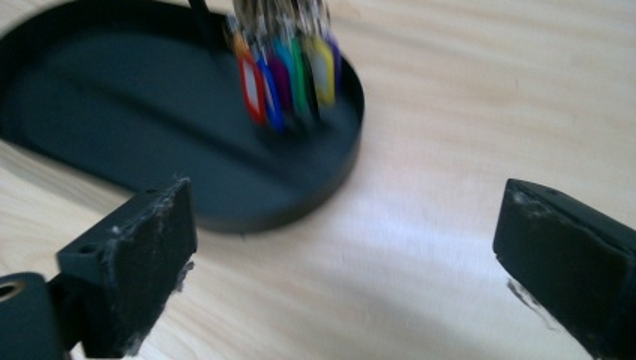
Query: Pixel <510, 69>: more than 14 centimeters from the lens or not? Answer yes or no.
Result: Yes.
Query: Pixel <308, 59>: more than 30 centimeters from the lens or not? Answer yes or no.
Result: No.
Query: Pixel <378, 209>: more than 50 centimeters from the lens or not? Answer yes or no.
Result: No.
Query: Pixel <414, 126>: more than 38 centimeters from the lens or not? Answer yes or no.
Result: No.
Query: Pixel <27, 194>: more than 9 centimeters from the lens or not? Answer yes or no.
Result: Yes.
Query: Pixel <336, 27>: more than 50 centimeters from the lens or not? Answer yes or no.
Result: No.
